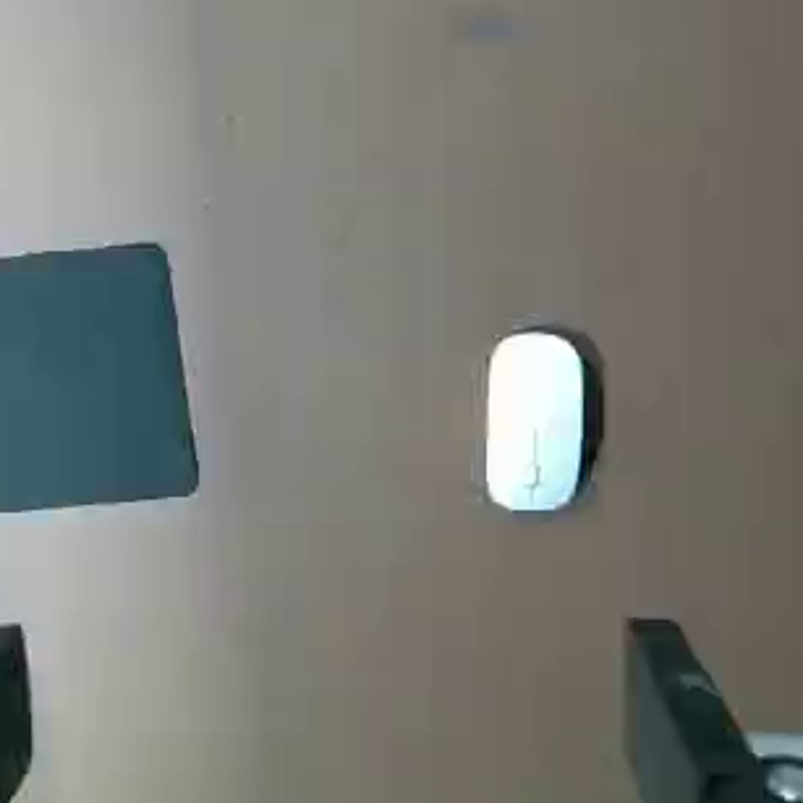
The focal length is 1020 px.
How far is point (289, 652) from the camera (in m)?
0.653
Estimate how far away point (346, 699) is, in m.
0.655
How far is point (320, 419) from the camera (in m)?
0.637
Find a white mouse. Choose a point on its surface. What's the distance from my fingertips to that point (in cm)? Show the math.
Where the fingertips would meet: at (335, 631), depth: about 15.6 cm
White mouse: at (534, 419), depth: about 61.3 cm
Forward = object depth - fingertip depth = 61.3 - 15.6 = 45.7 cm
Right of the fingertips: about 9.6 cm
Down from the fingertips: about 3.2 cm
Total distance = sqrt(forward^2 + right^2 + down^2) = sqrt(45.7^2 + 9.6^2 + 3.2^2) = 46.8 cm
